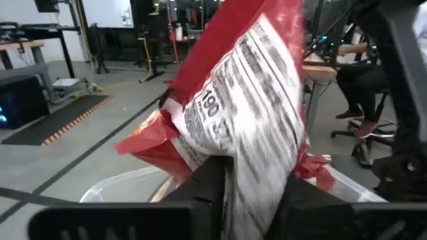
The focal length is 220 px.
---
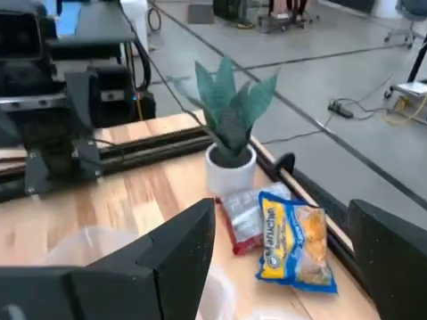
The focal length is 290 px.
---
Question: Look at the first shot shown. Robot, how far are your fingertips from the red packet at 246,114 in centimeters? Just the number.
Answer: 3.6

